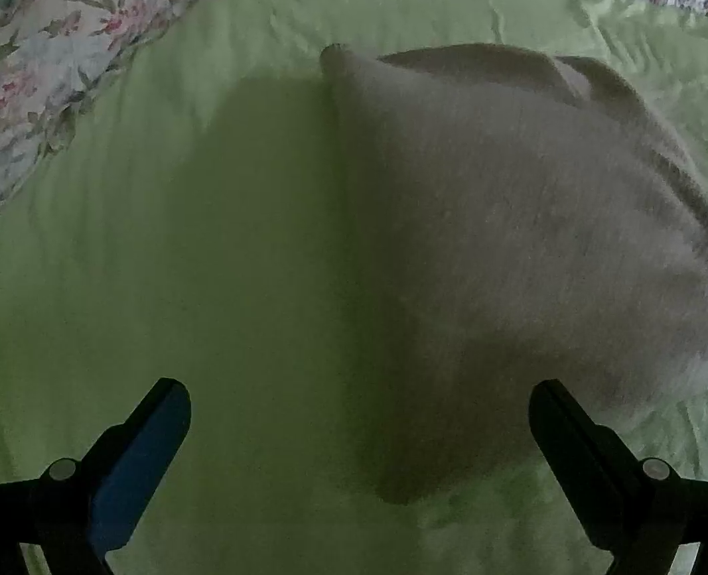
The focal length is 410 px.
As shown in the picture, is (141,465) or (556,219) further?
(556,219)

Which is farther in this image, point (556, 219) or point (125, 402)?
point (125, 402)

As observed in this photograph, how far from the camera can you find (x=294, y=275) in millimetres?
236

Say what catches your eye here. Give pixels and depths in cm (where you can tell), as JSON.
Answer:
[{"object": "flowered pillow", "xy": [16, 103]}, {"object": "green sheet", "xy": [167, 282], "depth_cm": 24.6}, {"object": "garment", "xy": [513, 243], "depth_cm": 17.2}]

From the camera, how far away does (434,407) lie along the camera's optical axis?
0.16 metres

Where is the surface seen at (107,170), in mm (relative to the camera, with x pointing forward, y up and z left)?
(314, 103, 223)

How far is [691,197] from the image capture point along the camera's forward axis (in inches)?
6.87

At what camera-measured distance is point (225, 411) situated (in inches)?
7.79

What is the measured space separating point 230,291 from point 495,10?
0.42m

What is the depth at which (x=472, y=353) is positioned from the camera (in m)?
0.16

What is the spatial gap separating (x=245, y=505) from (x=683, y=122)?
0.50m

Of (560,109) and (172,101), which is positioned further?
(172,101)

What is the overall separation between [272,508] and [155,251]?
0.607 ft

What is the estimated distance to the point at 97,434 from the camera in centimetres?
19.2

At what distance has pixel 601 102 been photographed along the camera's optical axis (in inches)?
8.93

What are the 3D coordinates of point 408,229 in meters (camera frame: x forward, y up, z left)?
(0.179, 0.025, -0.024)

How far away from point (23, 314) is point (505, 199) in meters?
0.33

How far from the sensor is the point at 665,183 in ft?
0.59
